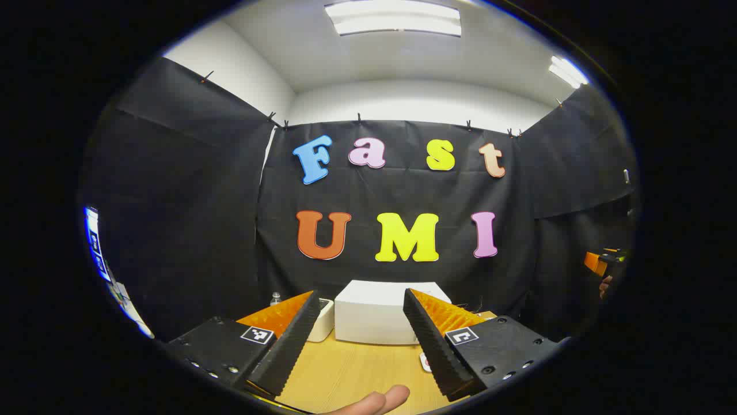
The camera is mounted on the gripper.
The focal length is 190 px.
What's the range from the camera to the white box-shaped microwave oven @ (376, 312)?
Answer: Roughly 50.8 centimetres
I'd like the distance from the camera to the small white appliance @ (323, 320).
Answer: Roughly 53.0 centimetres
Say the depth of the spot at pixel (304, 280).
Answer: Roughly 89.0 centimetres
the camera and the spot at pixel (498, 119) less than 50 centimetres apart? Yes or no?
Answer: No
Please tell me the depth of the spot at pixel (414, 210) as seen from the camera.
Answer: Roughly 96.2 centimetres
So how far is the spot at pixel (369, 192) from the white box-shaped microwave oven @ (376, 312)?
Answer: Roughly 68.7 centimetres
